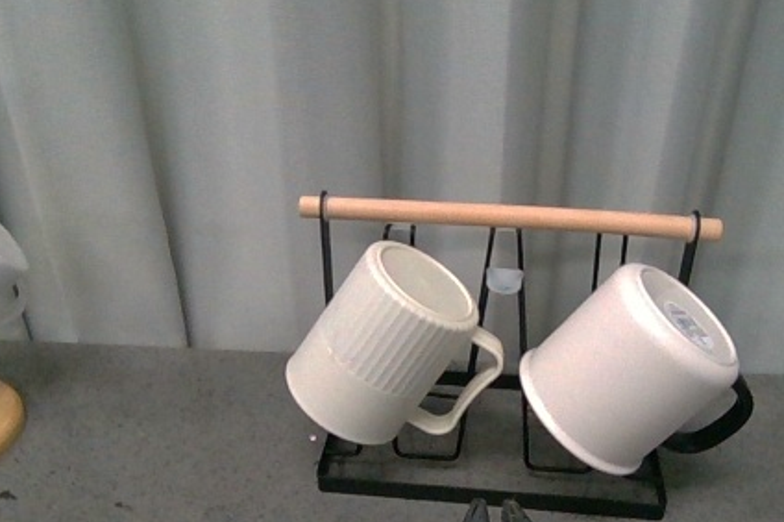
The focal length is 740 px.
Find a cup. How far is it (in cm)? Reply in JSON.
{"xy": [400, 317], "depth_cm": 39.2}
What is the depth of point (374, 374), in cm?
41.0
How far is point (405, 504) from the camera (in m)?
0.476
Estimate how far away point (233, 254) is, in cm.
58.7
